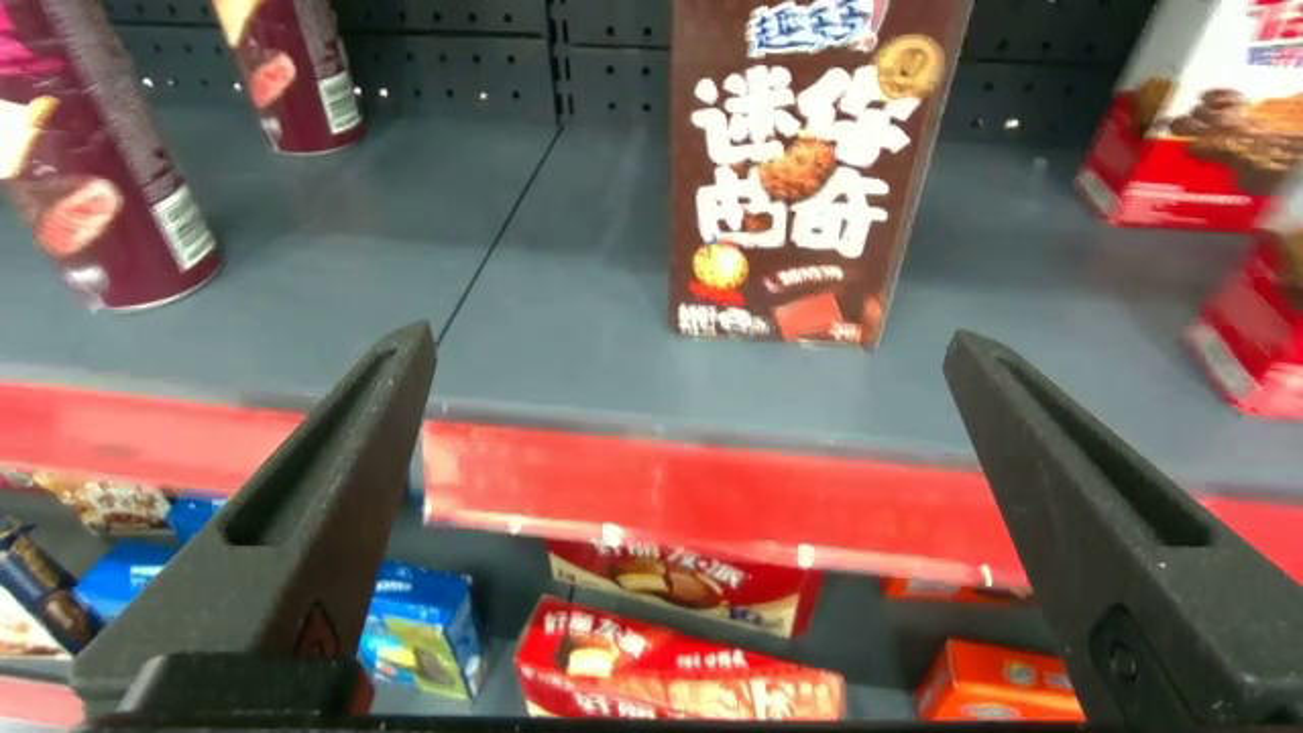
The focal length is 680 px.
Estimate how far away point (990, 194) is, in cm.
37.5
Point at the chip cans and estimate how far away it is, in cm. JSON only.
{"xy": [92, 174], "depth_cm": 26.8}
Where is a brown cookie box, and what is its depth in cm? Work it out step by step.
Pixel: (805, 163)
Edge pixels: (673, 169), (925, 173)
Size in pixels = sqrt((925 - 673)**2 + (173 - 169)**2) = 252 px
True size ~ 8.5 cm
Distance from the camera = focal length * true size / size in pixels = 680 * 8.5 / 252 = 22.9 cm
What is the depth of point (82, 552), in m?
0.653
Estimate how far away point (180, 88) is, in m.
0.490
